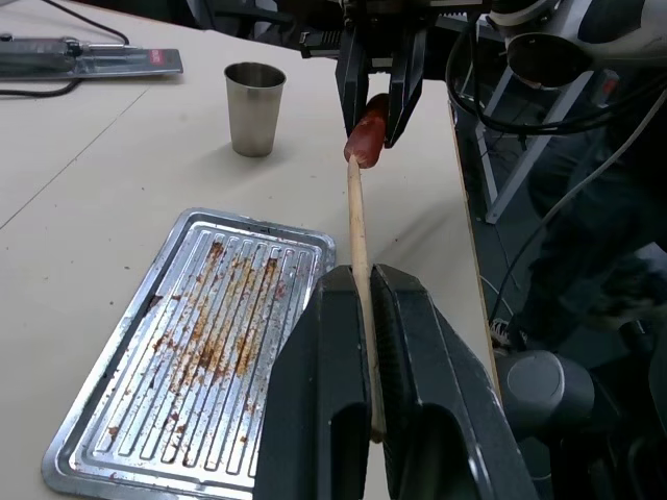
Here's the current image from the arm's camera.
Input: Give me the direct distance from the metal cup located at (255,107) to the tray located at (197,343). Measure in cm. Reply in plain English.
Output: Taking depth into account, the metal cup located at (255,107) and the tray located at (197,343) are 24.5 cm apart.
Input: Give me a length estimate for the metal cup located at (255,107). Measure in cm. Reply in plain English.
Output: The real-world length of the metal cup located at (255,107) comes to approximately 9.8 cm.
Input: gripper aperture needed for the metal cup located at (255,107)? Measure in cm. Reply in plain English.
Output: To grasp the metal cup located at (255,107), the gripper must open about 5.1 cm.
Input: Report the depth value at the metal cup located at (255,107). Measure in cm. Reply in plain English.
Output: The metal cup located at (255,107) is at a depth of 41.2 cm.
